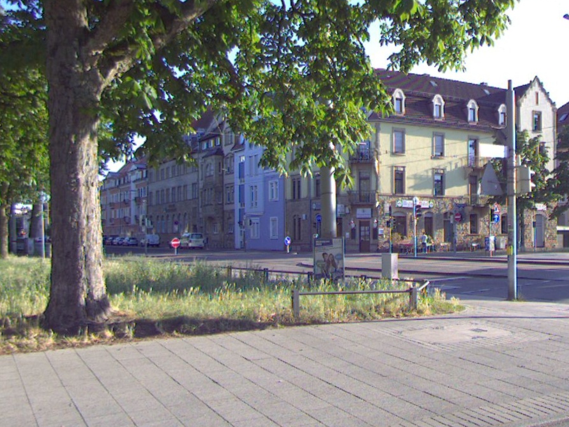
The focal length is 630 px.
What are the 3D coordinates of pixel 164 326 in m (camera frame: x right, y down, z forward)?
(-1.46, 1.35, 8.04)

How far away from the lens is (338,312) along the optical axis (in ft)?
30.0

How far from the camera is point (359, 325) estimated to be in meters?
8.35

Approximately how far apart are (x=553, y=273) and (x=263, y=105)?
11201 millimetres

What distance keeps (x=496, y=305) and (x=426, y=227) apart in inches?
1896

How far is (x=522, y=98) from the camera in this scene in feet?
207

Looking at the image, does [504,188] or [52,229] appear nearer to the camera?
[52,229]

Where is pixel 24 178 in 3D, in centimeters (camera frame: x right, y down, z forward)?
(-518, -67, 1345)

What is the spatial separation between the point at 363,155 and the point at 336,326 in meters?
46.9

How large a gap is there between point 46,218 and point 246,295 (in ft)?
13.9

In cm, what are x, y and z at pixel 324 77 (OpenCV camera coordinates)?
(72, -226, 1090)

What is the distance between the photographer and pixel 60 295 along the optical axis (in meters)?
8.00

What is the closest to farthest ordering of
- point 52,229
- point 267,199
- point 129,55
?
point 52,229, point 129,55, point 267,199

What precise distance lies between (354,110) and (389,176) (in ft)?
146

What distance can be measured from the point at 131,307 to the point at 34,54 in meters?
3.36

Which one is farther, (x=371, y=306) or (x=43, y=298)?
(x=371, y=306)

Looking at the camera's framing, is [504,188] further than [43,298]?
Yes

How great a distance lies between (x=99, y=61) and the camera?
8.27 m

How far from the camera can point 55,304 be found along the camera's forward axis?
7.98 meters

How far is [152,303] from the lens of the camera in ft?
30.0

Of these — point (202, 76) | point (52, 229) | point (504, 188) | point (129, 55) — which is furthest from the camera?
point (504, 188)

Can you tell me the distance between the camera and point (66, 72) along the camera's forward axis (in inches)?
315

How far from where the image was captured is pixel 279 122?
12065 millimetres
